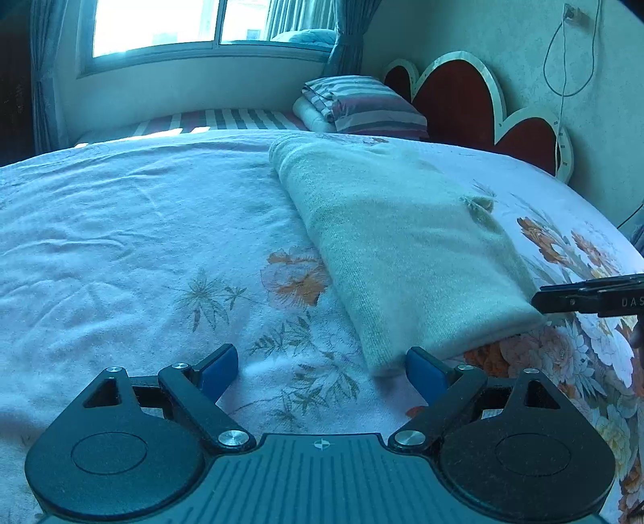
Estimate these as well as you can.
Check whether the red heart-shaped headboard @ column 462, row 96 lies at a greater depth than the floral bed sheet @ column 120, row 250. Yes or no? Yes.
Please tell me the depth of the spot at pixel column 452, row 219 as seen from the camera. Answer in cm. 23.4 centimetres.
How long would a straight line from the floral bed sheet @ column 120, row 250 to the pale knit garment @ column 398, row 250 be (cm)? 21.2 centimetres.
